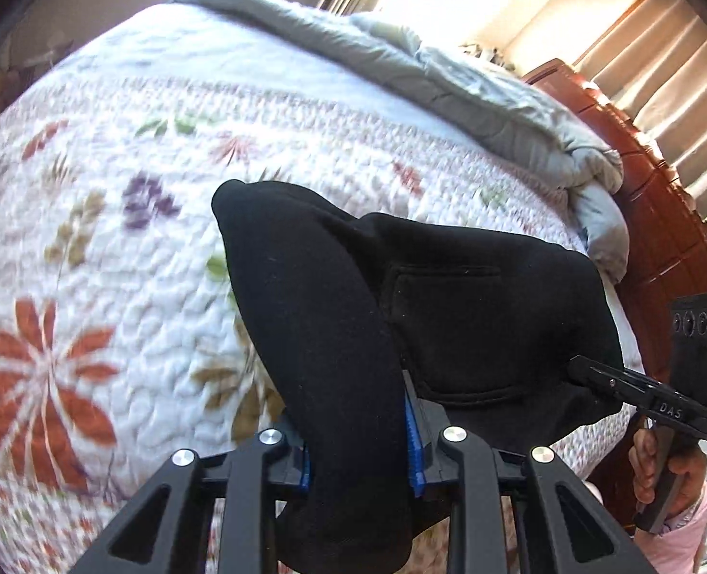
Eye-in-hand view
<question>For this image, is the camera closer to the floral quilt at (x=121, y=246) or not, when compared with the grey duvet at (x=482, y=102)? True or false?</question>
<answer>True.</answer>
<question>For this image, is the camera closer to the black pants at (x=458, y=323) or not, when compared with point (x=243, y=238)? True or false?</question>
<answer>False.</answer>
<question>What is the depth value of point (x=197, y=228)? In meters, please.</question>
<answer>0.255 m.</answer>
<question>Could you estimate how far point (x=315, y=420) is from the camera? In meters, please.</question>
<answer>0.088 m.</answer>
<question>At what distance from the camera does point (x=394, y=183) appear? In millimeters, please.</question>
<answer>440 mm.</answer>
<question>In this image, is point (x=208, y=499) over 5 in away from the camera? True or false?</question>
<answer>False.</answer>
